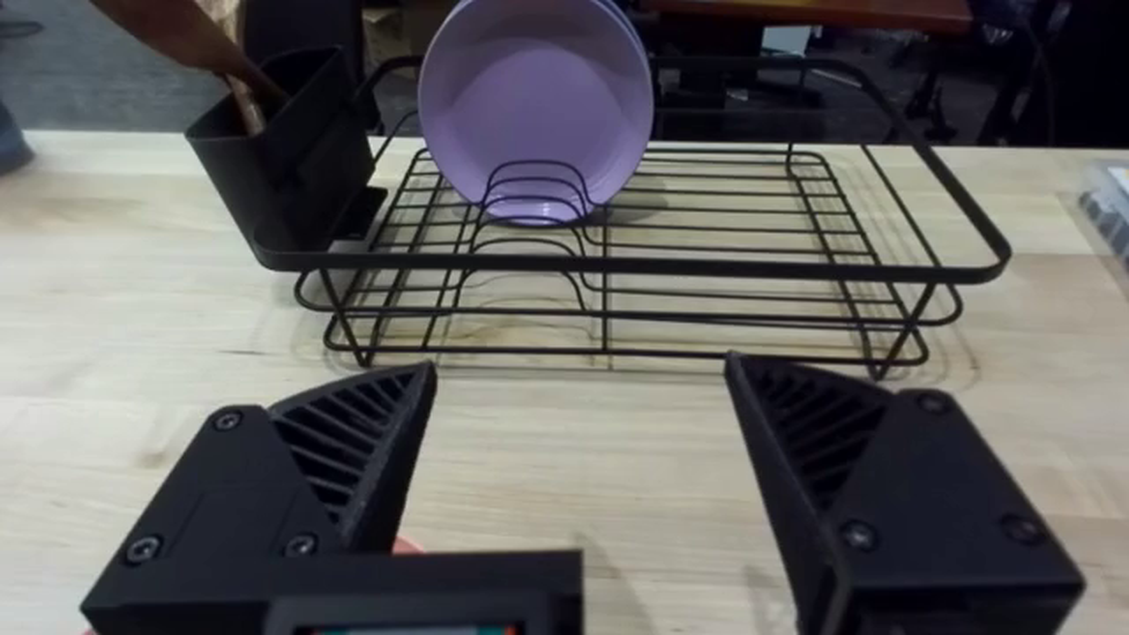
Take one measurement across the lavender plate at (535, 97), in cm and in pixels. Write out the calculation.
True span ≈ 17.3 cm
Edges: (418, 112), (653, 112)
Span in the image = 653 − 418 = 235 px
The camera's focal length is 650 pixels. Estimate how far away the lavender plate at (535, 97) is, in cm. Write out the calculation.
Distance from the camera = focal length × true span / span in the image = 650 × 17.3 / 235 = 47.9 cm
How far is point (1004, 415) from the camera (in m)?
0.364
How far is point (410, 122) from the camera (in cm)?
244.2
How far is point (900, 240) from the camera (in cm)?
49.8
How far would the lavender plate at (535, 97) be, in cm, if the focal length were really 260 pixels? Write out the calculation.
Distance from the camera = focal length × true span / span in the image = 260 × 17.3 / 235 = 19.1 cm
